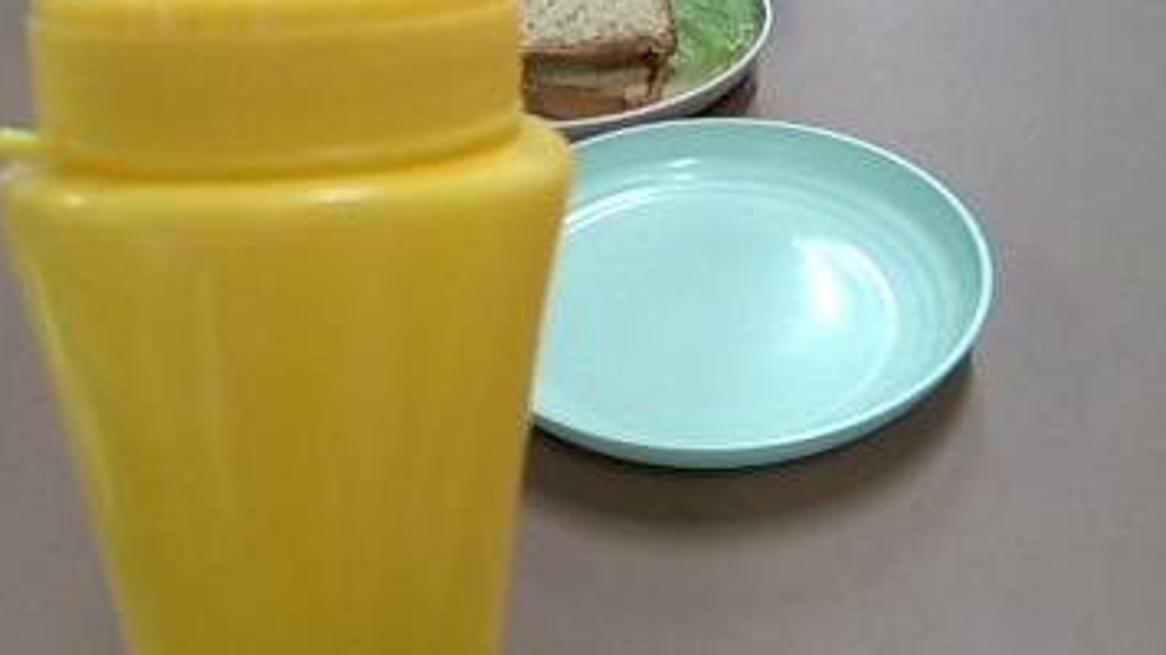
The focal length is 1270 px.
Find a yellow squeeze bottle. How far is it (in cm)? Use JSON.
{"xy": [283, 230], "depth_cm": 8.4}
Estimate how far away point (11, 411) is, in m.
0.496
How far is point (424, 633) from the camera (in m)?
0.100
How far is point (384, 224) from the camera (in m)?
0.085
